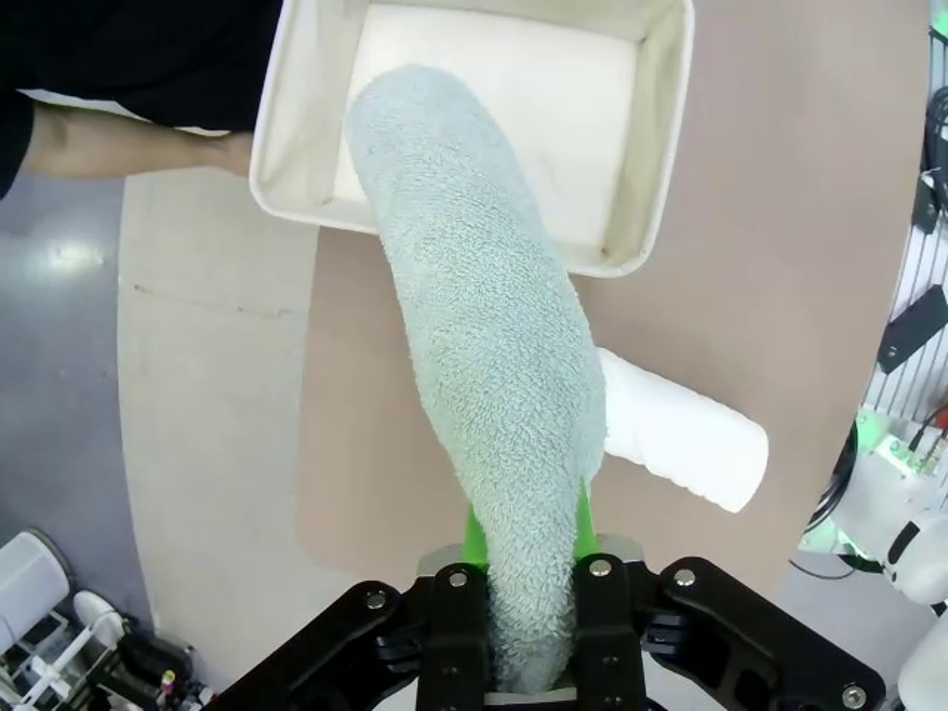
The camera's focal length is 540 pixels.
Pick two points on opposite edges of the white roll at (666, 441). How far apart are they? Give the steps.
Physical size: about 8.1 cm
Opposite edges: (651, 473), (691, 392)
Size in the image = sqrt((691 - 651)^2 + (473 - 392)^2) = 90 px
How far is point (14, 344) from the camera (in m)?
1.623
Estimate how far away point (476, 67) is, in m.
0.430
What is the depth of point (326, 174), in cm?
44.2
